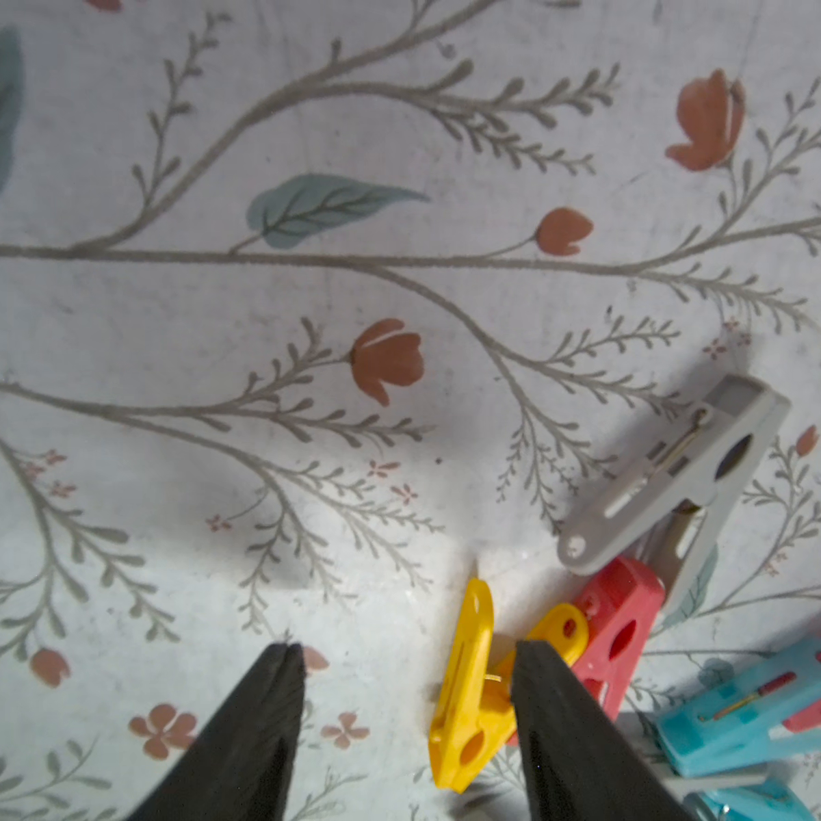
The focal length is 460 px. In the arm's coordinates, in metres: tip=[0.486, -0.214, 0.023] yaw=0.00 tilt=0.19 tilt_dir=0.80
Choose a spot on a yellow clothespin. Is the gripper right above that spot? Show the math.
Yellow clothespin: pixel (469, 685)
Spot straight below the gripper: (408, 593)
Offset right in the image ≈ 0.012 m
Offset up in the image ≈ -0.013 m
Image right, in the arm's axes = (cos(yaw), sin(yaw)) = (cos(0.00), sin(0.00)) = (1.000, 0.000)
Image up, in the arm's axes = (-sin(yaw), cos(yaw)) = (0.000, 1.000)
Move = offset right × image right + offset up × image up = 0.012 × (1.000, 0.000) + (-0.013) × (0.000, 1.000) = (0.012, -0.013) m
Goal = tip + move = (0.486, -0.214) + (0.012, -0.013) = (0.498, -0.227) m
Length of the move = √(0.012² + (-0.013)²) = 0.018 m
Lined up (within 0.02 m)? 0.018 < 0.02, so yes
